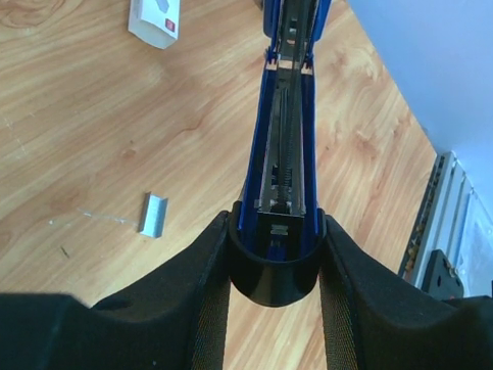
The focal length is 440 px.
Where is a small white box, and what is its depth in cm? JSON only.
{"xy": [154, 7], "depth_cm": 30.1}
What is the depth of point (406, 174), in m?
0.548
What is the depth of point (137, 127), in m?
0.283
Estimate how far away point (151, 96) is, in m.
0.299
